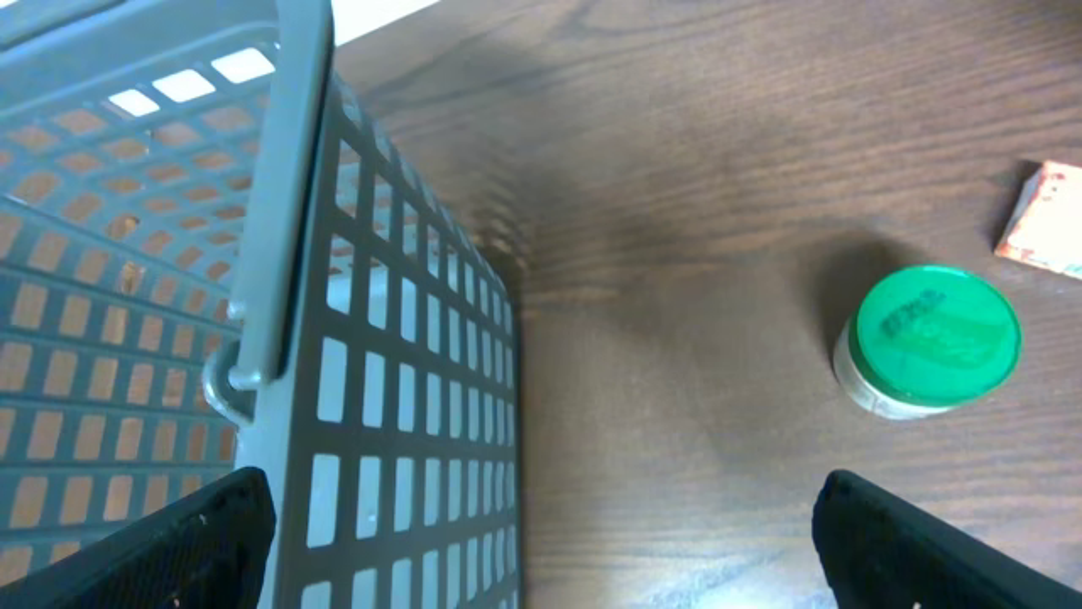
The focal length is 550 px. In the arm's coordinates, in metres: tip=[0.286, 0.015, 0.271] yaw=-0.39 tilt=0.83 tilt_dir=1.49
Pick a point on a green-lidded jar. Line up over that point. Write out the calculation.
Green-lidded jar: at (930, 340)
Spot straight below the gripper: (684, 491)
Gap right in the picture ≈ 0.124 m
Gap up in the picture ≈ 0.067 m
Picture right, in the arm's axes = (cos(yaw), sin(yaw)) = (cos(-0.39), sin(-0.39)) = (0.925, -0.380)
Picture up, in the arm's axes = (-sin(yaw), cos(yaw)) = (0.380, 0.925)
Move = gap right * picture right + gap up * picture up = 0.124 * (0.925, -0.380) + 0.067 * (0.380, 0.925) = (0.140, 0.015) m
Target = tip + move = (0.286, 0.015) + (0.140, 0.015) = (0.426, 0.030) m
Distance to move = sqrt(0.140^2 + 0.015^2) = 0.141 m
Lined up already (within 0.02 m)? 0.141 >= 0.02, so no
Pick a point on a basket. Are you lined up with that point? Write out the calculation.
Basket: at (257, 318)
Spot straight below the gripper: (684, 491)
Gap right in the picture ≈ -0.072 m
Gap up in the picture ≈ 0.040 m
Picture right, in the arm's axes = (cos(yaw), sin(yaw)) = (cos(-0.39), sin(-0.39)) = (0.925, -0.380)
Picture up, in the arm's axes = (-sin(yaw), cos(yaw)) = (0.380, 0.925)
Move = gap right * picture right + gap up * picture up = -0.072 * (0.925, -0.380) + 0.040 * (0.380, 0.925) = (-0.051, 0.064) m
Target = tip + move = (0.286, 0.015) + (-0.051, 0.064) = (0.235, 0.079) m
Distance to move = sqrt((-0.051)^2 + 0.064^2) = 0.082 m
Lined up (within 0.02 m)? 0.082 >= 0.02, so no
